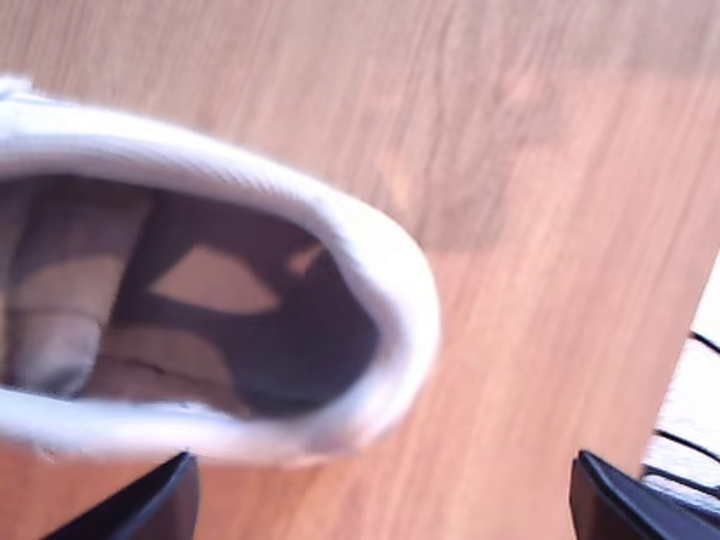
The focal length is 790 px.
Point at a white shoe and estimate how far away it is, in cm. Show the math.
Pixel: (88, 281)
Endpoints: (43, 449), (142, 118)
Size in pixels = √((142 - 43)² + (449 - 118)²) = 345 px
Physical size ≈ 8.2 cm
Distance from the camera = focal length · physical size / size in pixels = 790 · 8.2 / 345 = 18.8 cm
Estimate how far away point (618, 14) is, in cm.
27.2
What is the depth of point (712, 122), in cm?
27.4
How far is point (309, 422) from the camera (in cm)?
19.3
